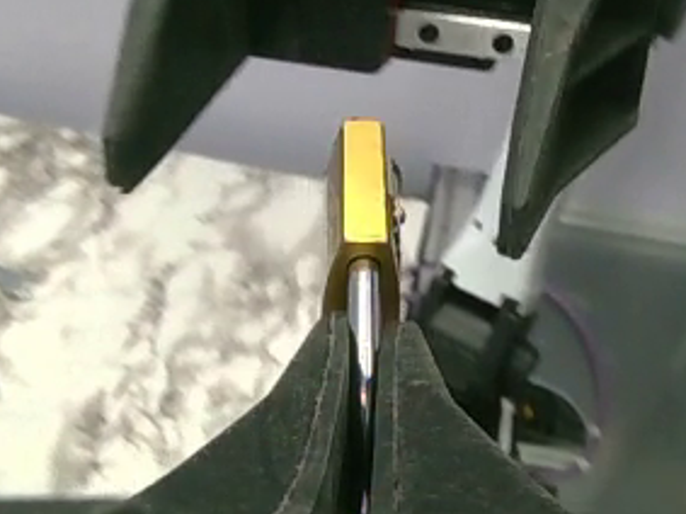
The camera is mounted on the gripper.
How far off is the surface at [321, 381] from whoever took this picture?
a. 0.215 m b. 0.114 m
b.
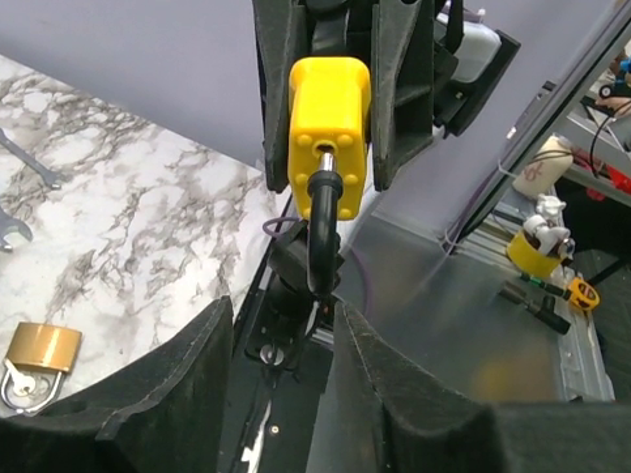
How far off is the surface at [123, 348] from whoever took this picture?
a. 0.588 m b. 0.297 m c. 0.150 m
a.
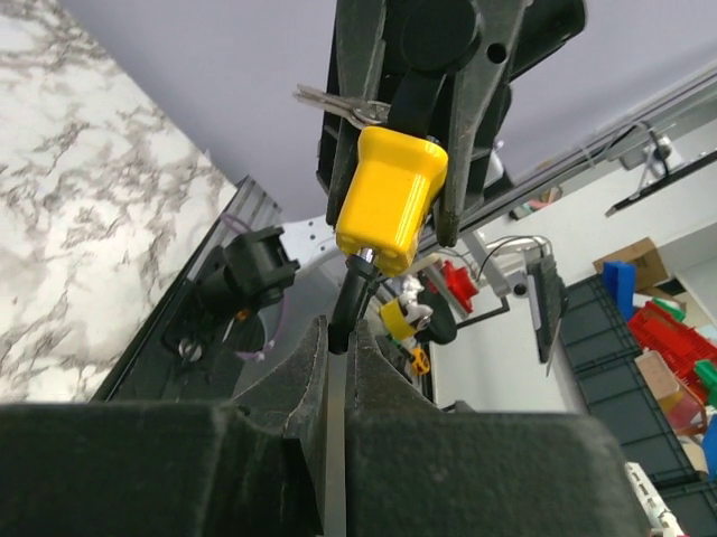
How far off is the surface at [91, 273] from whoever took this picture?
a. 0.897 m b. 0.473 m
b.
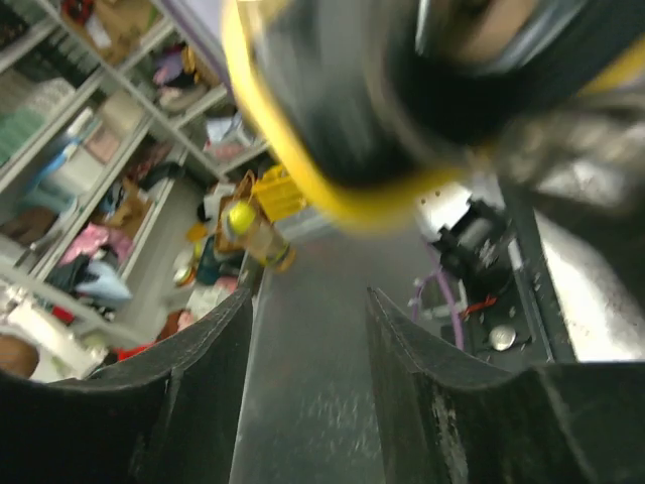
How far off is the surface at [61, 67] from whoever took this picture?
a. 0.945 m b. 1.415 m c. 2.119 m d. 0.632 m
c.
